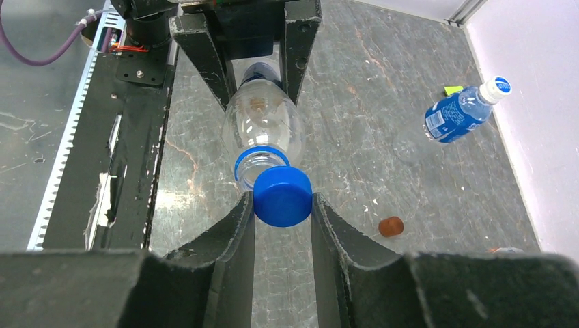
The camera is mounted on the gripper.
From the image, estimate how long the bottle at x=461, y=112 really is. No need to be exact.
=> about 21 centimetres
how far the blue-and-white cap at x=495, y=89 from the blue cap at x=282, y=187
No need to be exact.
=> about 38 centimetres
Would the blue cap at x=282, y=187 make it through a 1 centimetre-wide passage? (yes/no)
=> no
